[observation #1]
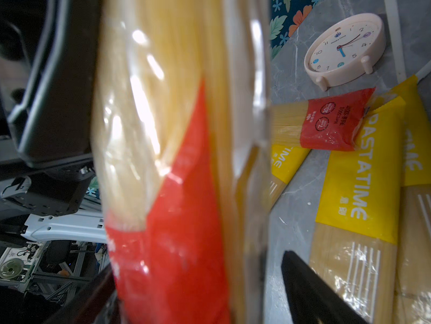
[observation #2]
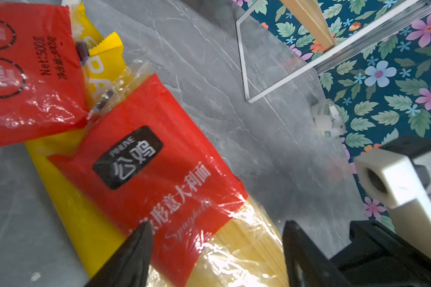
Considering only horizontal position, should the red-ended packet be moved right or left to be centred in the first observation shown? Left.
